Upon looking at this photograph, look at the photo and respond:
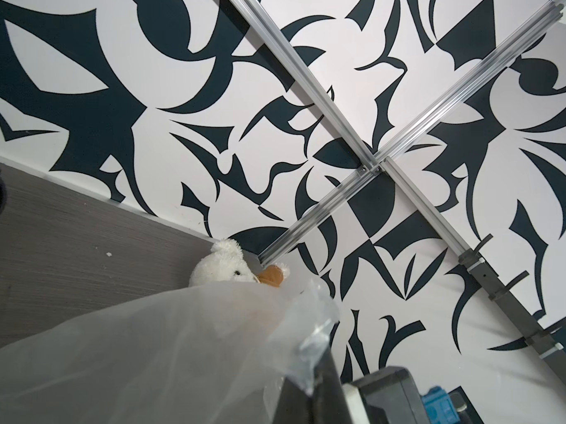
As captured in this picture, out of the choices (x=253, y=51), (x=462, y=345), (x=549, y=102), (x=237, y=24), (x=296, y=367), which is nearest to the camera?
(x=296, y=367)

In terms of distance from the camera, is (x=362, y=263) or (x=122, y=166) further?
(x=362, y=263)

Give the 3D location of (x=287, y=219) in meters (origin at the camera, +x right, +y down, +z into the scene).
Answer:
(0.019, 0.018, 0.825)

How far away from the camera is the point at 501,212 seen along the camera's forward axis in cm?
54.8

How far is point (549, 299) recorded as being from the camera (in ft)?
1.507

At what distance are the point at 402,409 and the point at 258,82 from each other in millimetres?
521

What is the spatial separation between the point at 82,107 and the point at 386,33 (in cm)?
55.0

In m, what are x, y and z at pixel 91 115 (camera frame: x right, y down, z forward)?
(-0.305, -0.146, 0.471)

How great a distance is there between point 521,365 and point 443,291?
16.0 cm

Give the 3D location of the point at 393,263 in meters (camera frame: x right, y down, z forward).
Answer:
(0.269, 0.115, 0.652)

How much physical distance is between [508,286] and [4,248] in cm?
75.7

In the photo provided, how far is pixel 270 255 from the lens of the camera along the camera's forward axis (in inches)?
33.98

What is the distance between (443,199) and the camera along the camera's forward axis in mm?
627

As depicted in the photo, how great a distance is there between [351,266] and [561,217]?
1.429ft

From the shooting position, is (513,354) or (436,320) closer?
(513,354)

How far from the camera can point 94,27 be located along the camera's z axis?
399mm

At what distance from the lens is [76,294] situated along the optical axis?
410 mm

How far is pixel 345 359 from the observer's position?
2.143ft

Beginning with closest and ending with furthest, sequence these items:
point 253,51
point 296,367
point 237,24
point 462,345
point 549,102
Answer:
point 296,367 → point 237,24 → point 253,51 → point 462,345 → point 549,102

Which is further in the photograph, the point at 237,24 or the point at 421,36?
the point at 421,36

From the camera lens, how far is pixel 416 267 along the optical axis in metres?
0.616

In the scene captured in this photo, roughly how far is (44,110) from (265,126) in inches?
13.95

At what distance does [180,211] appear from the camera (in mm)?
666
